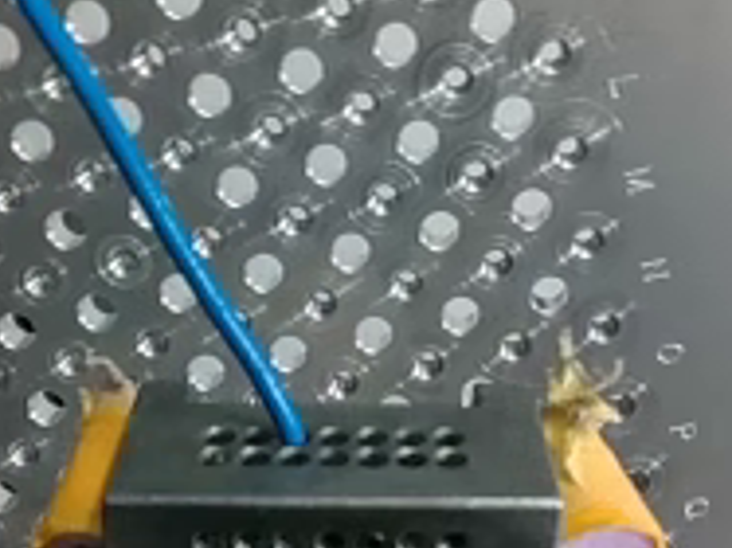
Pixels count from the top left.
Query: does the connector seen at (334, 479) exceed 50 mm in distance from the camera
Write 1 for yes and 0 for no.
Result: 1
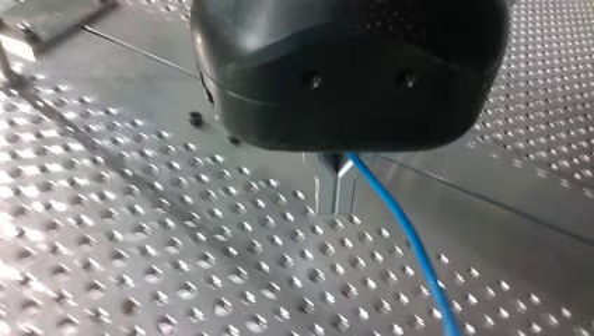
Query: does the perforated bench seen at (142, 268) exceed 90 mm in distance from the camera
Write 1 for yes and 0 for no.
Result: 1
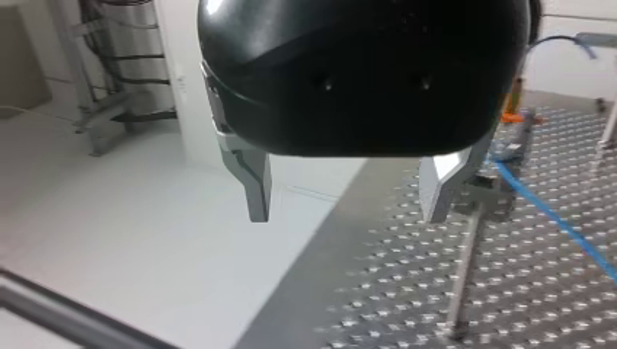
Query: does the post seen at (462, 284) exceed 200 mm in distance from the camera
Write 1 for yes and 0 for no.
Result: 1
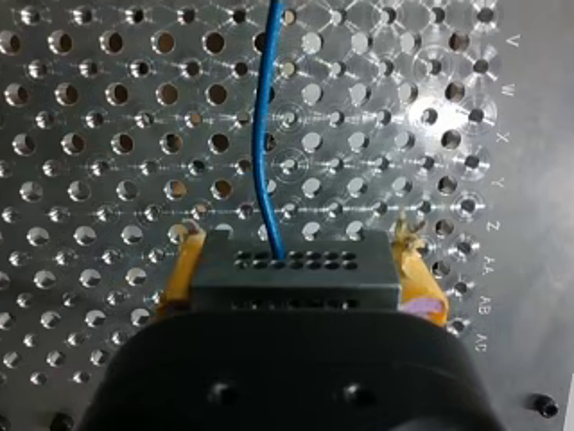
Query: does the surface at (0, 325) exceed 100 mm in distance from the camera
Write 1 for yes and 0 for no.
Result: 1
